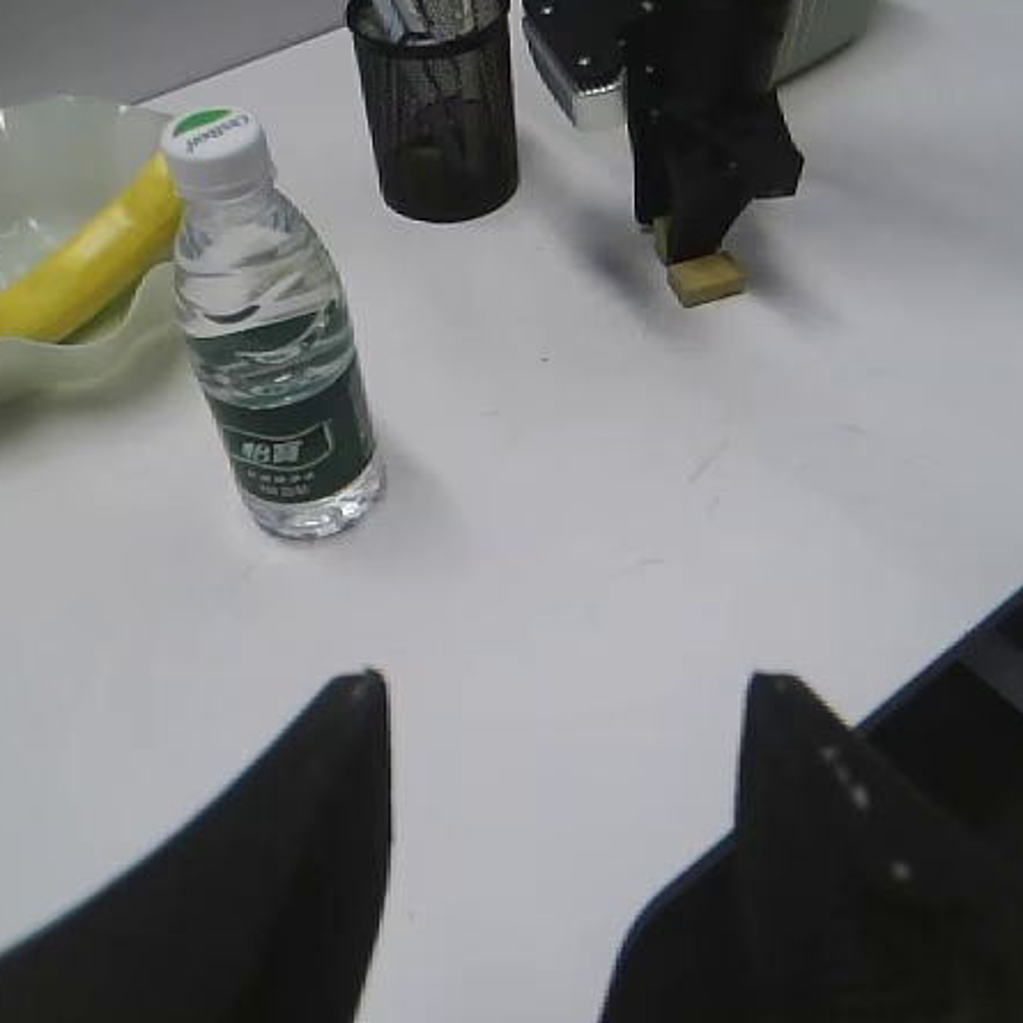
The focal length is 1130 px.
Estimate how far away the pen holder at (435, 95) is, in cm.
56.1
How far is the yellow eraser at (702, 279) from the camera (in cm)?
54.1
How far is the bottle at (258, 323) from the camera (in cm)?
38.1
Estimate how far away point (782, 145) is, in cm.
46.8
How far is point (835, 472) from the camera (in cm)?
46.4
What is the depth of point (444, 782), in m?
0.380
